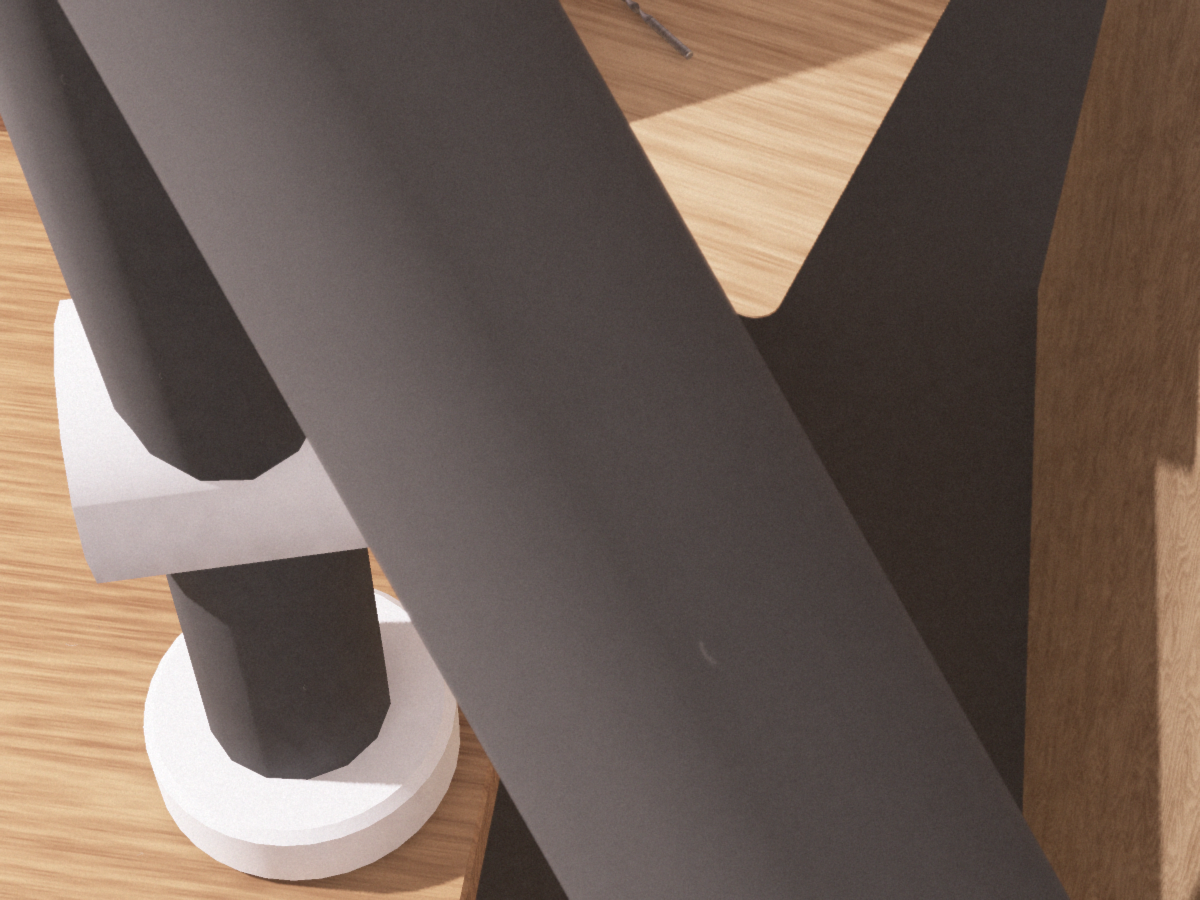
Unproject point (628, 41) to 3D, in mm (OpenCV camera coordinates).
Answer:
(14, -205, 1063)

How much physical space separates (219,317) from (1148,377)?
2.959 ft

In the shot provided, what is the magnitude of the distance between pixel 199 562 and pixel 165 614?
0.723 ft

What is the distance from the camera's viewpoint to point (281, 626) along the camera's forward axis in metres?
0.688

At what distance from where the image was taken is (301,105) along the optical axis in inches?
11.74

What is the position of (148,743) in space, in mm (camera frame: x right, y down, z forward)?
(-166, 108, 779)

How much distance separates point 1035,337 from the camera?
6.569 feet

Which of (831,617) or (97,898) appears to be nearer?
(831,617)

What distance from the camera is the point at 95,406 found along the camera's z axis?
61.1cm

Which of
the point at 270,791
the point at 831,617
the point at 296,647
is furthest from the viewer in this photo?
the point at 270,791

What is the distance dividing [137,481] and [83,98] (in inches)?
7.49

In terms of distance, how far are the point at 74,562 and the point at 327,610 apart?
0.214 metres

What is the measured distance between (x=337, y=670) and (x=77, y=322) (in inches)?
6.42

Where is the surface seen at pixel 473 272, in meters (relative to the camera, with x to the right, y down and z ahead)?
(-0.018, -0.025, 0.298)

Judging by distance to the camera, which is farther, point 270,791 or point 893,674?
point 270,791

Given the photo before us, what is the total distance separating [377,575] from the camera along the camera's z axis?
2.834 feet

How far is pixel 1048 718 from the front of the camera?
160.3cm

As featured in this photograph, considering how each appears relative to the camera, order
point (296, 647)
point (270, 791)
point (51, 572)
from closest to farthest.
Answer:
point (296, 647)
point (270, 791)
point (51, 572)

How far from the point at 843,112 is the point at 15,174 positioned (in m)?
0.399

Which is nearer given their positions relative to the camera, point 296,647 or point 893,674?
point 893,674

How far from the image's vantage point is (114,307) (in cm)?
53.1

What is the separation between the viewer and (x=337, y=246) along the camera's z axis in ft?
0.986

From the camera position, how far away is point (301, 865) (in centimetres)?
76.7
